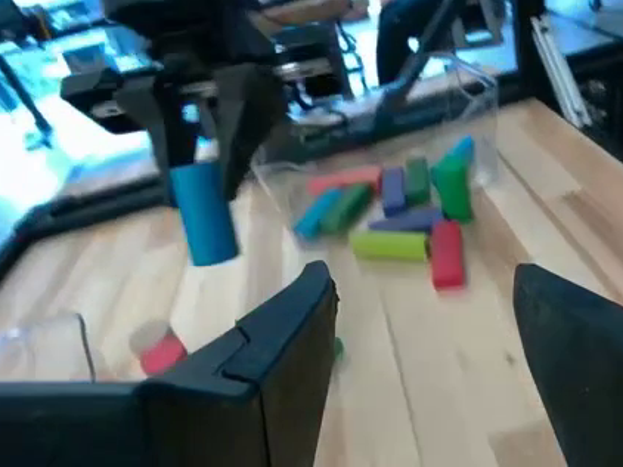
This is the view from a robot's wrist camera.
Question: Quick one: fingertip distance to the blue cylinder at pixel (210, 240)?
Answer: 21cm

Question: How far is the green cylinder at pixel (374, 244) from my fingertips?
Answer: 33cm

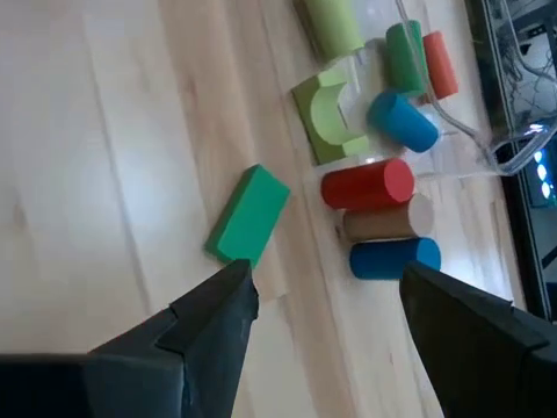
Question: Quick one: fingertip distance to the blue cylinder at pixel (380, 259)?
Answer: 17cm

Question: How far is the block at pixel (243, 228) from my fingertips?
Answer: 12cm

